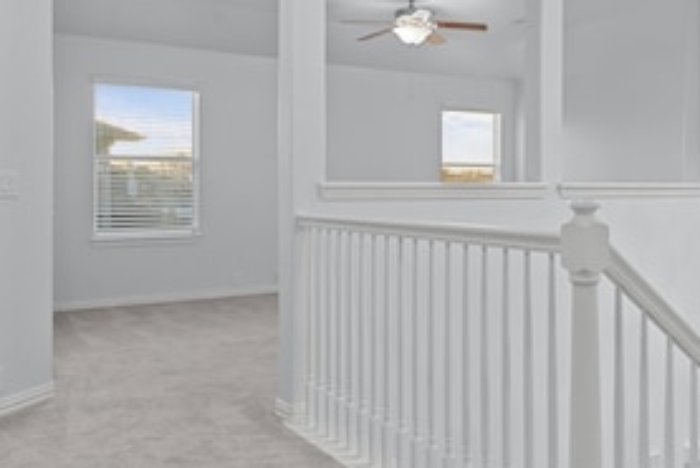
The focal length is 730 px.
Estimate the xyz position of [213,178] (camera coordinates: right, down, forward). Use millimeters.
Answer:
(-1348, -612, 8245)

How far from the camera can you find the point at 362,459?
3.05 metres

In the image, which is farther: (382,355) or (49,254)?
(49,254)

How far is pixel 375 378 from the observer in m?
2.96

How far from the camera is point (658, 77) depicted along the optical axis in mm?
8245

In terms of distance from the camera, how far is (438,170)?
31.2ft

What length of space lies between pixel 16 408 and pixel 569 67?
24.6 ft

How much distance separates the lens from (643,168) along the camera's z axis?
8.50 m

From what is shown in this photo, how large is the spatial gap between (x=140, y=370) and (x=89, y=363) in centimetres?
44

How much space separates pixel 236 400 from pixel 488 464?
2.05 metres

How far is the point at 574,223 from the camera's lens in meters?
1.81

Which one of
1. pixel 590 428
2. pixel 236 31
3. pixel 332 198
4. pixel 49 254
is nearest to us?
pixel 590 428

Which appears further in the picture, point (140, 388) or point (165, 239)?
point (165, 239)

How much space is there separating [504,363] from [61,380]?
329cm

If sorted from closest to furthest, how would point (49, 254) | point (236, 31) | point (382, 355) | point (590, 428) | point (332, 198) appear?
point (590, 428)
point (382, 355)
point (332, 198)
point (49, 254)
point (236, 31)

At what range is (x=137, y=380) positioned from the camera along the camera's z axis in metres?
4.70

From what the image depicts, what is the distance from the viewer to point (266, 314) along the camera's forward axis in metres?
7.11

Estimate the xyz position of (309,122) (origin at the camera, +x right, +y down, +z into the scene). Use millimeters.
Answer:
(-163, -535, 3578)

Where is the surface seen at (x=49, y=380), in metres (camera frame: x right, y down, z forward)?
(-1.49, 0.74, 4.32)

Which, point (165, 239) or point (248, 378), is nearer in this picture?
point (248, 378)

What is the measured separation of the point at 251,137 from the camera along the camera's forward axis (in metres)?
8.37

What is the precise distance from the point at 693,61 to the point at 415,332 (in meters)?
3.85

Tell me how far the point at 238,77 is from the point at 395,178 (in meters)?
2.19
